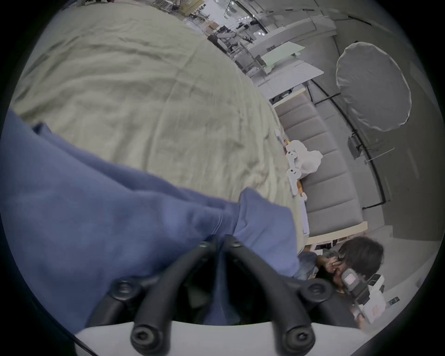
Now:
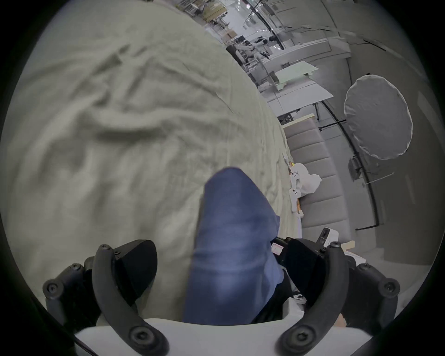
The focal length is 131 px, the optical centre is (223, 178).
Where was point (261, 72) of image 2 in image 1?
[247, 58]
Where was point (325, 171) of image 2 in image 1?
[325, 147]
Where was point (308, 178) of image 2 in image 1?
[308, 156]
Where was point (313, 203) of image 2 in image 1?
[317, 184]
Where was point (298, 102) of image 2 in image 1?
[288, 82]
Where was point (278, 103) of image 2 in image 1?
[268, 87]
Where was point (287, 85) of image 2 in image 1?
[275, 67]
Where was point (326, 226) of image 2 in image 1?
[334, 207]
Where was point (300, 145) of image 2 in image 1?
[294, 122]
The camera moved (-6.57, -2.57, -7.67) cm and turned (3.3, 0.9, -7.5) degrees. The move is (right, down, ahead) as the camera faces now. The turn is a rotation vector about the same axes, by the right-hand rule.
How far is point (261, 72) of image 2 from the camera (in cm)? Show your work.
In image 1: (247, 58)
Lens distortion: too large to triangulate
Depth ≈ 353.4 cm
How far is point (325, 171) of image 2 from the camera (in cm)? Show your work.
In image 1: (325, 147)
Lens distortion: too large to triangulate
Depth ≈ 77.4 cm
